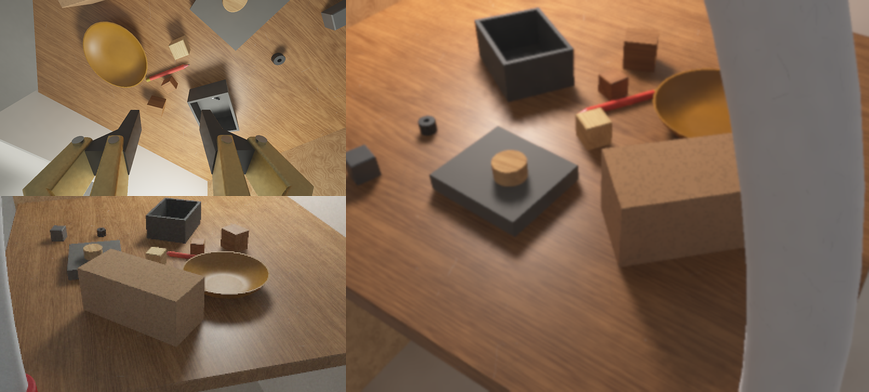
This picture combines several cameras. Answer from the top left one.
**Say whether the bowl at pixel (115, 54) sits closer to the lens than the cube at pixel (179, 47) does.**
No

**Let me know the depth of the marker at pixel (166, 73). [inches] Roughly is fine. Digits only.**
17

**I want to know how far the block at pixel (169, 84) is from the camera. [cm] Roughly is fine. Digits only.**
42

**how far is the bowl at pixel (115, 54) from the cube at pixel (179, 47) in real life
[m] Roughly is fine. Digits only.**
0.21

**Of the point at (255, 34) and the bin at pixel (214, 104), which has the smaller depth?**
point at (255, 34)

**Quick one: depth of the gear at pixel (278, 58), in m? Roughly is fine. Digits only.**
0.34

